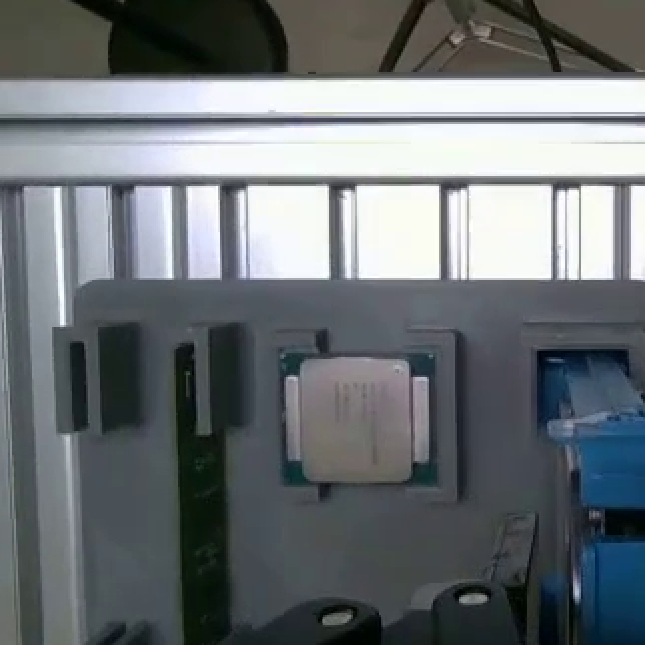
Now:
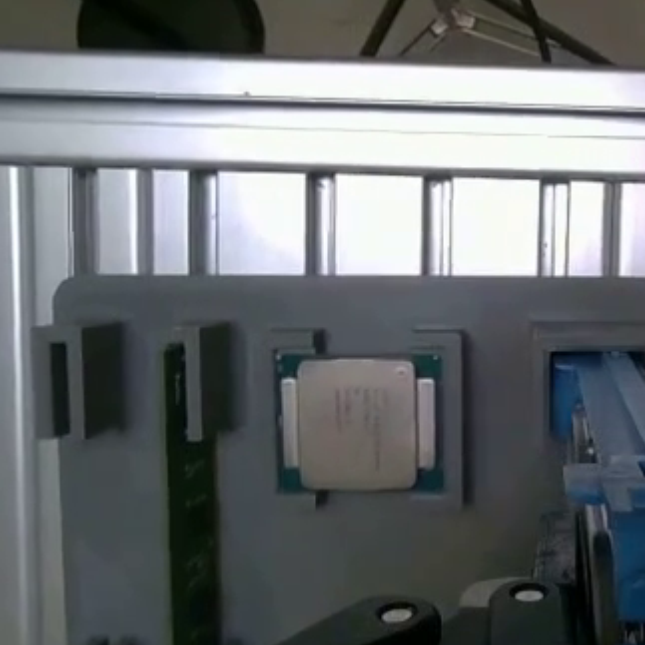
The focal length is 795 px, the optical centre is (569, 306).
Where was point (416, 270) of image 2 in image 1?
[434, 274]
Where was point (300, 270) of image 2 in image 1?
[324, 275]
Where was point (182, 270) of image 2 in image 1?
[213, 276]
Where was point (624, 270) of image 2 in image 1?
[634, 271]
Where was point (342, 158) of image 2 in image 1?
[358, 170]
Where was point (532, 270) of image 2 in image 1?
[545, 273]
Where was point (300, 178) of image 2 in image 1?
[324, 189]
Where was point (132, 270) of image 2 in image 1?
[165, 277]
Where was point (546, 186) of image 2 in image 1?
[558, 191]
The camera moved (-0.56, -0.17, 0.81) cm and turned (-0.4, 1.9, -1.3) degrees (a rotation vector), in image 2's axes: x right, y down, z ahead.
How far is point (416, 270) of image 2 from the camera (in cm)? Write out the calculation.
In image 1: (434, 274)
Lens distortion: small
With the camera's turn undone = (434, 274) rotated by (0.4, -1.9, 1.3) degrees = (407, 265)
Parallax in x = 407 − 416 = -9 px, too small to triangulate
Depth ≈ 26.8 cm
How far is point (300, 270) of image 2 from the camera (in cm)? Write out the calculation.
In image 1: (324, 275)
Lens distortion: small
With the camera's turn undone = (324, 275) rotated by (0.4, -1.9, 1.3) degrees = (296, 263)
Parallax in y = 263 − 270 = -7 px, too small to triangulate
Depth ≈ 26.6 cm
